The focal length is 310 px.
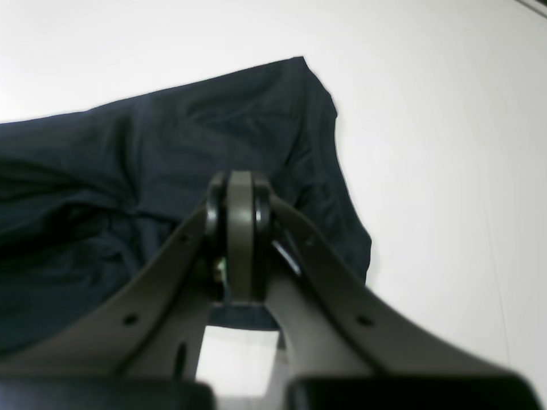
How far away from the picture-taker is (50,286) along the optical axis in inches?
9.51

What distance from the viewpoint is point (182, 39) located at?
0.382 m

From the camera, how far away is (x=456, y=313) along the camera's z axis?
0.331 meters

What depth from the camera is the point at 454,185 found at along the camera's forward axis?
14.90 inches

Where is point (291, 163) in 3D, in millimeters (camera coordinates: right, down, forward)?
(17, -43, 326)

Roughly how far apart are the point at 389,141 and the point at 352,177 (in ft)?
0.227

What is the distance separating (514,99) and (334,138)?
0.870 ft

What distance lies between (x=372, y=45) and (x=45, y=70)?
1.340 ft

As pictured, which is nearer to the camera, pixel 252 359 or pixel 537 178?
pixel 252 359

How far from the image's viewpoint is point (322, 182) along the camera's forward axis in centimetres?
32.8

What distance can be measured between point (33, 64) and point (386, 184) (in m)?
0.428

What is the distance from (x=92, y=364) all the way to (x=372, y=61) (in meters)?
0.456

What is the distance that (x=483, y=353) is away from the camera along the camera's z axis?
0.322 metres

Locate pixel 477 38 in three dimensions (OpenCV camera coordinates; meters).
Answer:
(0.284, -0.234, 0.464)

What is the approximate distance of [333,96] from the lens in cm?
39.1

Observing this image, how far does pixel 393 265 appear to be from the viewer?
33.6 cm

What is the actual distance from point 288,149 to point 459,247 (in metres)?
0.213

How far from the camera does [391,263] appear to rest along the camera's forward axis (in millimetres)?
336

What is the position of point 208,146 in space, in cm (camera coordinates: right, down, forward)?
(-6.4, -5.8, 30.3)
